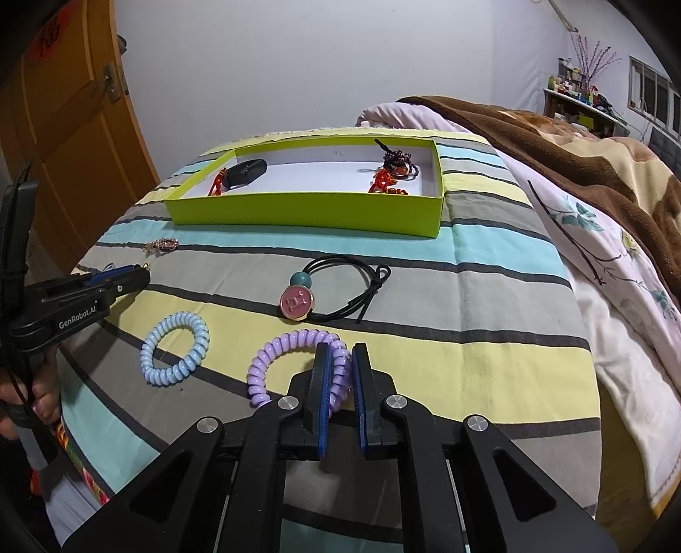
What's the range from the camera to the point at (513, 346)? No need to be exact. I'd say 5in.
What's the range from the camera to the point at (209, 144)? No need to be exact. I'd say 43in.
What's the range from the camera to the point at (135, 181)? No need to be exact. I'd say 31in.
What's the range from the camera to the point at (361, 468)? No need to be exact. I'd say 4in.
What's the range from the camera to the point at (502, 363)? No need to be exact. I'd say 4in.
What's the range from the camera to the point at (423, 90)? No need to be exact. I'd say 45in.
